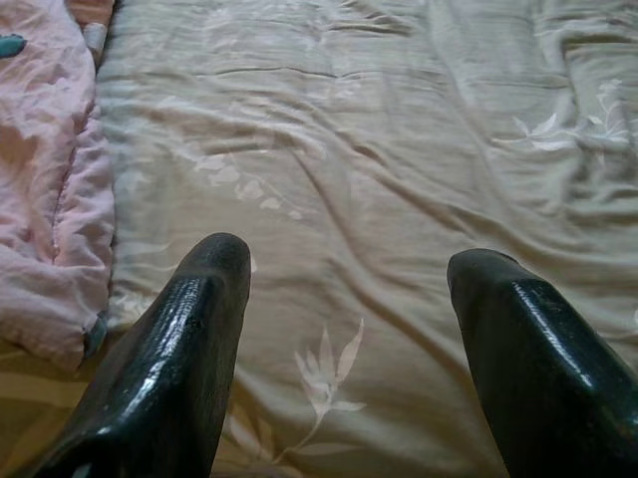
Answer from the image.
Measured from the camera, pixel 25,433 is 10 inches away.
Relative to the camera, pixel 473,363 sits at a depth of 4 inches.
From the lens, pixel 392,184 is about 14 inches away.
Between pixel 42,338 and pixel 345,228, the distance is 8 inches.
